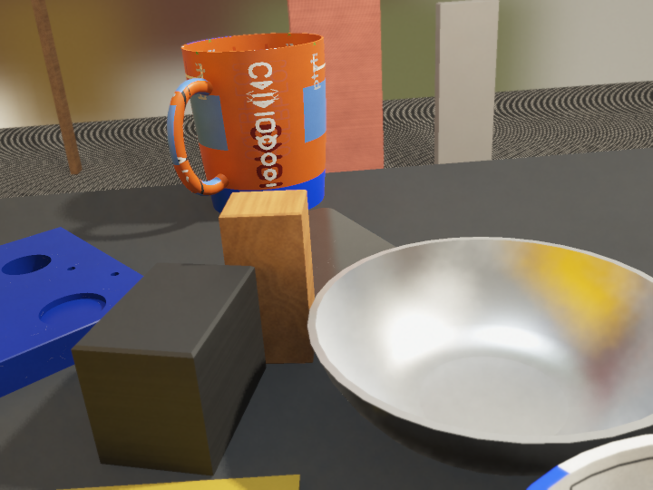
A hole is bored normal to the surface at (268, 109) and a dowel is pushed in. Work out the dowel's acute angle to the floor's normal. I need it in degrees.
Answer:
88°
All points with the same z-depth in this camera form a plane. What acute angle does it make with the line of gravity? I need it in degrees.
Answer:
24°
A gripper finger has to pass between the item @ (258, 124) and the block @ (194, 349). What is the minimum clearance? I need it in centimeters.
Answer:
14.7 cm
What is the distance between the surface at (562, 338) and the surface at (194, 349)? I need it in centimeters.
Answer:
15.9 cm
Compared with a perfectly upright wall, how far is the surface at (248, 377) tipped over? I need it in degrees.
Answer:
0°
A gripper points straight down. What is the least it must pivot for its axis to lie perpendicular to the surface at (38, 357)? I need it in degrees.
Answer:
90°
